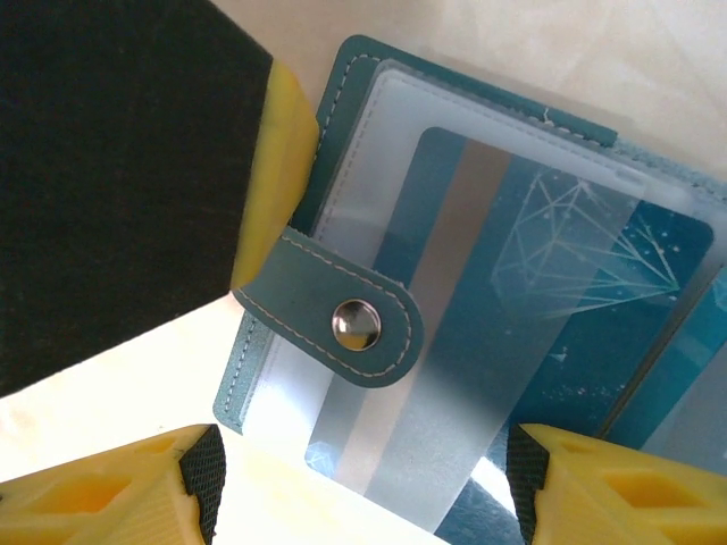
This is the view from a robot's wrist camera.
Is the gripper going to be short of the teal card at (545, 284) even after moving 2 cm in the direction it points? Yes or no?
No
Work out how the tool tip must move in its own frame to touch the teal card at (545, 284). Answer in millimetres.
Go 35 mm to the right, 33 mm up and 9 mm forward.
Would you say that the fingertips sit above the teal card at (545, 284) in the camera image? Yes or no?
No.
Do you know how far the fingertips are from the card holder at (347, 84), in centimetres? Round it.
My estimate: 8 cm.
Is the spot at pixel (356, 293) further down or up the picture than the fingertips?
The spot at pixel (356, 293) is further up in the picture.
